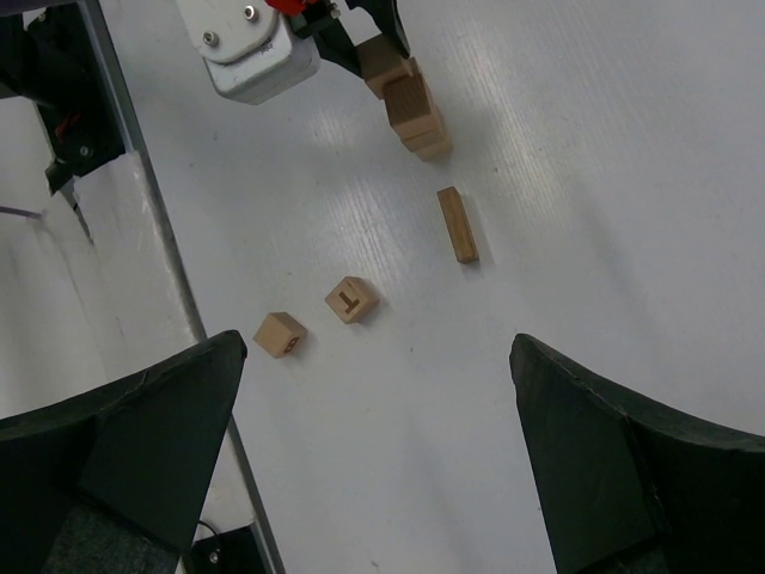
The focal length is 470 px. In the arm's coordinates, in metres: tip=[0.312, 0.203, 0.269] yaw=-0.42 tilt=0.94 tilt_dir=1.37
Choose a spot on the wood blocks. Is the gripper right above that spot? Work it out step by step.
Wood blocks: at (412, 108)
Going straight down, the gripper lands at: (476, 316)
Gap right in the image ≈ -0.032 m
Gap up in the image ≈ 0.146 m
Image right, in the arm's axes = (cos(yaw), sin(yaw)) = (cos(-0.42), sin(-0.42)) = (0.913, -0.408)
Image up, in the arm's axes = (-sin(yaw), cos(yaw)) = (0.408, 0.913)
Move = gap right × image right + gap up × image up = -0.032 × (0.913, -0.408) + 0.146 × (0.408, 0.913) = (0.030, 0.146) m
Target = tip + move = (0.312, 0.203) + (0.030, 0.146) = (0.342, 0.349) m
Distance to move = √(0.030² + 0.146²) = 0.149 m
Lined up (within 0.02 m)? 0.149 ≥ 0.02, so no
